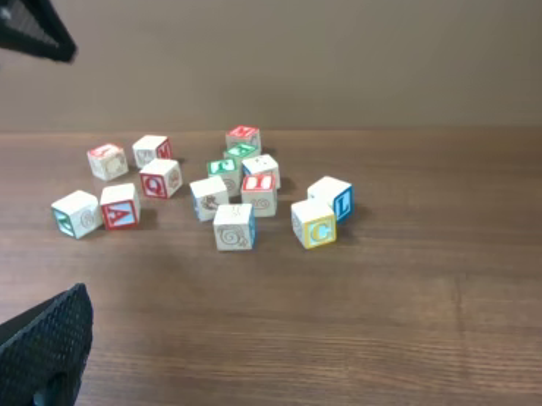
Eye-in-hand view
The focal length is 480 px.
> Would swinging the camera left bring the pale red-edged cube at [160, 173] closer to the middle of the image?
yes
> Suppose someone pokes the pale red-edged cube at [160, 173] so it slides right in the picture; does it go toward the centre or away from the centre of the frame?
toward the centre
